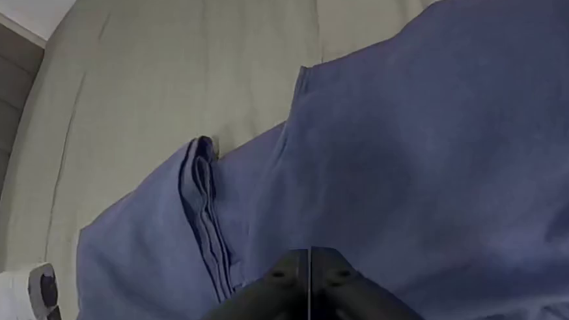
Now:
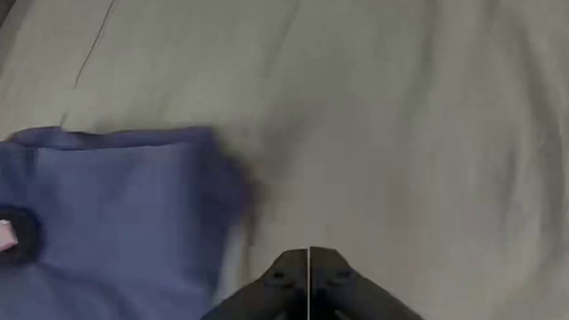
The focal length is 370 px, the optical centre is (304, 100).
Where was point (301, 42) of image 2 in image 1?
[149, 132]
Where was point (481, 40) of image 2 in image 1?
[228, 95]
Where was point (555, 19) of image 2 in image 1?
[270, 58]
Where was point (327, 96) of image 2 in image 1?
[159, 162]
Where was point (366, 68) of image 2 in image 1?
[175, 137]
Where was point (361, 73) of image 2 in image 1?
[173, 142]
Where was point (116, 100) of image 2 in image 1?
[74, 202]
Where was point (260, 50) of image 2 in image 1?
[133, 145]
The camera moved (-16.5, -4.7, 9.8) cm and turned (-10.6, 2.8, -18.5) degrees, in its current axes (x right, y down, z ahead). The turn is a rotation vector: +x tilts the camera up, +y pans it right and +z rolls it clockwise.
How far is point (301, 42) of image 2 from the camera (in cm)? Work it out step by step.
In image 1: (149, 132)
Lens distortion: too large to triangulate
Estimated depth ≈ 24.6 cm
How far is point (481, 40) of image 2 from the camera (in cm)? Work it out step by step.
In image 1: (228, 95)
Lens distortion: too large to triangulate
Estimated depth ≈ 19.4 cm
